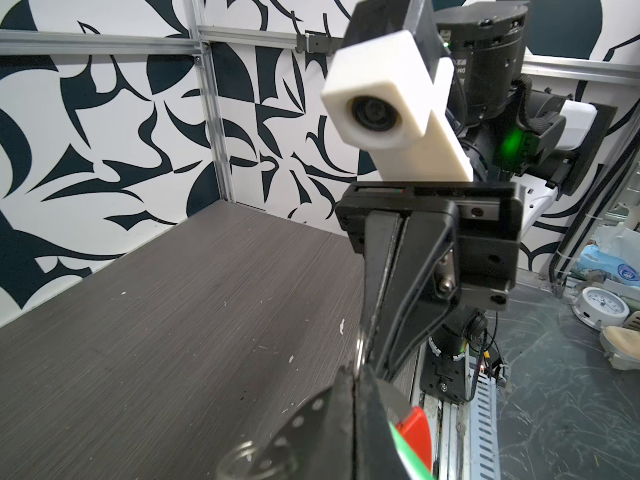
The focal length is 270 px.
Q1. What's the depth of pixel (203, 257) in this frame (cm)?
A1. Looking through the camera, pixel (203, 257) is about 71.6 centimetres away.

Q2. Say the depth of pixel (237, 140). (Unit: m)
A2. The estimated depth of pixel (237, 140) from the camera is 0.881 metres.

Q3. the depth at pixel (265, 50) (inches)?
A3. From where the picture was taken, pixel (265, 50) is about 27.6 inches away.

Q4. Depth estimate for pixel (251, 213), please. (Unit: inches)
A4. Looking through the camera, pixel (251, 213) is about 35.1 inches away.

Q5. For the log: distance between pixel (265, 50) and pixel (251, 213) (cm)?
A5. From pixel (265, 50) to pixel (251, 213) it is 43.1 centimetres.

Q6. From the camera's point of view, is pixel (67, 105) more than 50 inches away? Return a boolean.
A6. False

